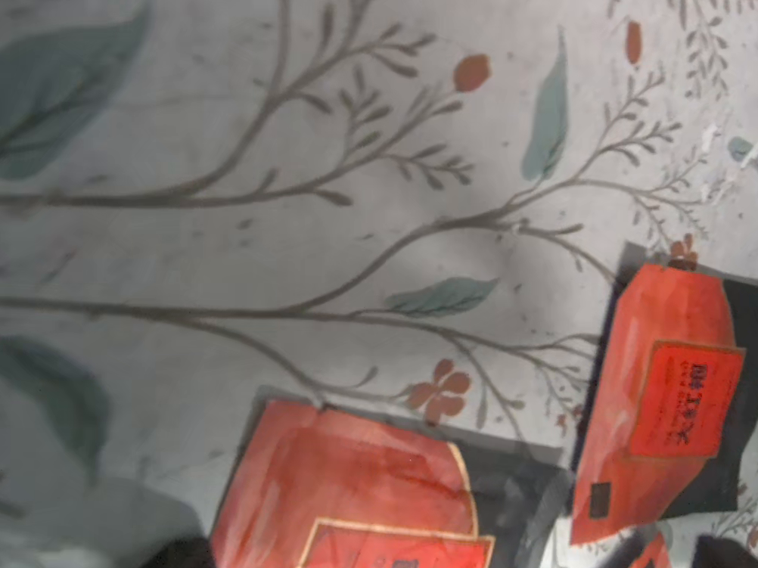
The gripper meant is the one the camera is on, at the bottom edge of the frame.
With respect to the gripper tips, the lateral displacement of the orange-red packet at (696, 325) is 79 mm right.
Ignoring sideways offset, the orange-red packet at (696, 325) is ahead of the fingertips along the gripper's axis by 74 mm.
